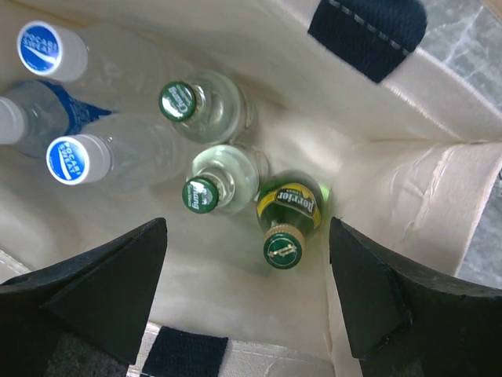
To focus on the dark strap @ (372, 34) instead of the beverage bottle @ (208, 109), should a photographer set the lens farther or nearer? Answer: nearer
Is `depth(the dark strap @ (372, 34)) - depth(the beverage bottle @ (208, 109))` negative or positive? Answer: negative
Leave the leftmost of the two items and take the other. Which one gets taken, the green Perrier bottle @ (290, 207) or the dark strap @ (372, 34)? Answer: the dark strap
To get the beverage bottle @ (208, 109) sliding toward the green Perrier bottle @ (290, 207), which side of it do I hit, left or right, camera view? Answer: left
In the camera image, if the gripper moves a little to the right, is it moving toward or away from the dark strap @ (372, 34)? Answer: toward
